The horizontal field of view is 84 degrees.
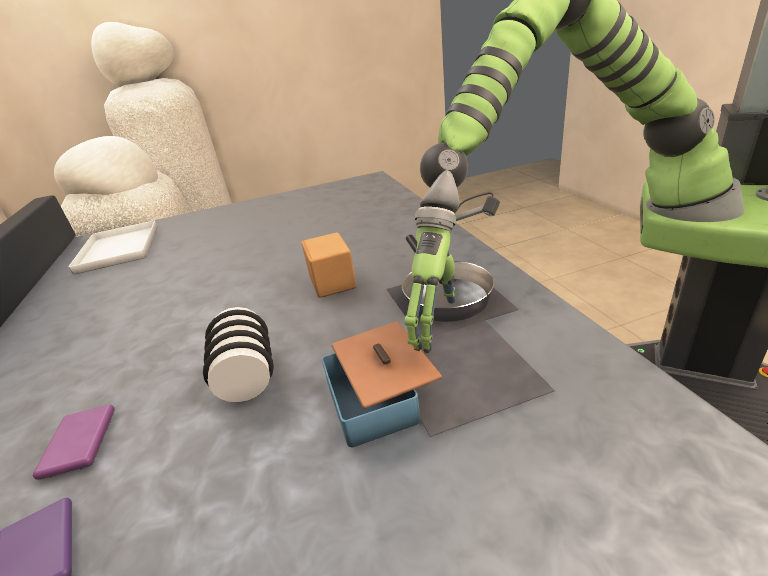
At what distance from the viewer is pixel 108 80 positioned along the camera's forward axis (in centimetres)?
225.0

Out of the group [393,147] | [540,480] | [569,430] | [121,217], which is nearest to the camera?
[540,480]

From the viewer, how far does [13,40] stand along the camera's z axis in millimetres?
2064

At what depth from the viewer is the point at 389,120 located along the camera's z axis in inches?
110.71

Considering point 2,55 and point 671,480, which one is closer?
point 671,480

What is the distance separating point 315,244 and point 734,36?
2.449 meters

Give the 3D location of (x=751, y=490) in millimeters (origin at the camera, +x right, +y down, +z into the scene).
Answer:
(446, 246, 514)

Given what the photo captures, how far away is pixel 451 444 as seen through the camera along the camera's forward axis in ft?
2.045

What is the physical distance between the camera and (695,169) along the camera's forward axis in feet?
2.860

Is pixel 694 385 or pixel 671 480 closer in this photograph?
pixel 671 480

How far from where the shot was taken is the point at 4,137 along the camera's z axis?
2.221 m

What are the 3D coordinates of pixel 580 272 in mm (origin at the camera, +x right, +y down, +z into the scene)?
(1133, -89, 2441)

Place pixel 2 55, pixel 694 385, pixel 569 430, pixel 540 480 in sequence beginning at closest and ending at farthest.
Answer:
1. pixel 540 480
2. pixel 569 430
3. pixel 694 385
4. pixel 2 55

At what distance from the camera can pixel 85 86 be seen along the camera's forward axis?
2231 millimetres

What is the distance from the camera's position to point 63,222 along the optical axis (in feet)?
5.175

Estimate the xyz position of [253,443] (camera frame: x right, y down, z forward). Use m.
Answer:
(-0.207, 0.246, 0.670)

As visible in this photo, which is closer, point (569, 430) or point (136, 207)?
point (569, 430)

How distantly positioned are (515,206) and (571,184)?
51.4cm

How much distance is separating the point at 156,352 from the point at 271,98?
81.29 inches

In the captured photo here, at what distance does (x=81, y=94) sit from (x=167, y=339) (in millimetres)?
2047

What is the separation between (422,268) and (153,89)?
207.8cm

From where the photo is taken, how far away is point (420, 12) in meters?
2.576

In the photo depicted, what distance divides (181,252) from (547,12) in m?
1.208
